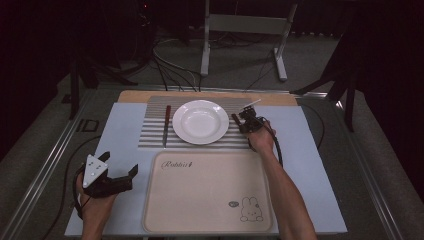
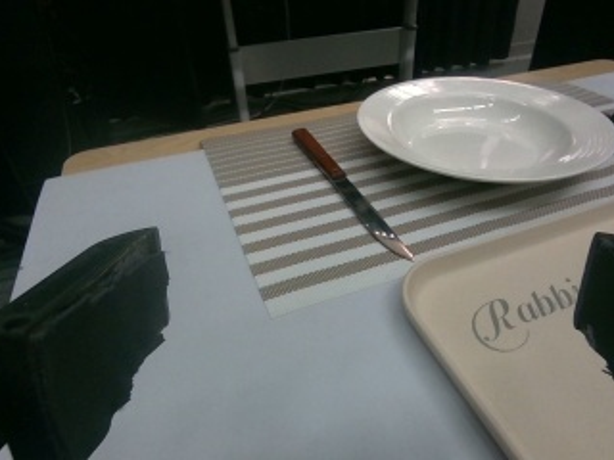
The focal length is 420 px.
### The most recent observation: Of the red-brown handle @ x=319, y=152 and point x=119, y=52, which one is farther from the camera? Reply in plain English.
Point x=119, y=52 is the more distant one.

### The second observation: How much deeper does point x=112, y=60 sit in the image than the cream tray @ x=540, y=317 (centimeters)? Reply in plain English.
About 142.6 centimeters further away.

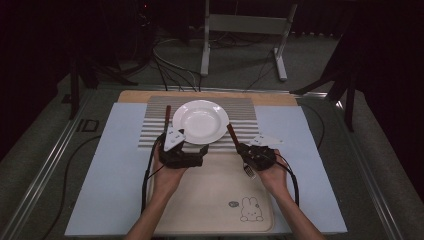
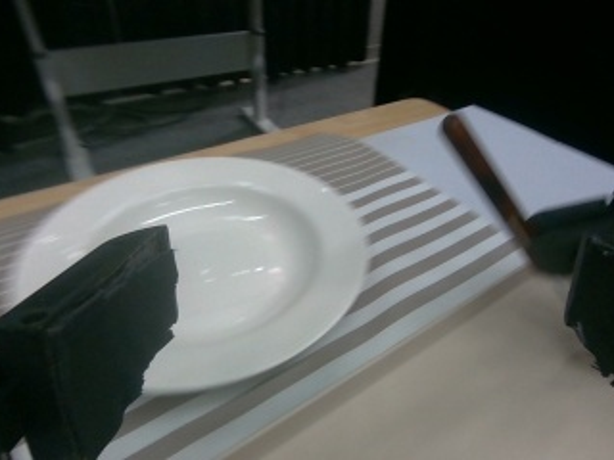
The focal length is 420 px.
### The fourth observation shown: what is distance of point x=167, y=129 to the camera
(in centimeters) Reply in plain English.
I'd estimate 185.5 centimeters.

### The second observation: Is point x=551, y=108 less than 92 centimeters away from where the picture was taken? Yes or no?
Yes

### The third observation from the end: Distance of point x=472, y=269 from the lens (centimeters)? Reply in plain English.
Its depth is about 25.2 centimeters.

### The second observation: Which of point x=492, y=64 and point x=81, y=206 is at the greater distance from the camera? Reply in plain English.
Point x=492, y=64, by depth.

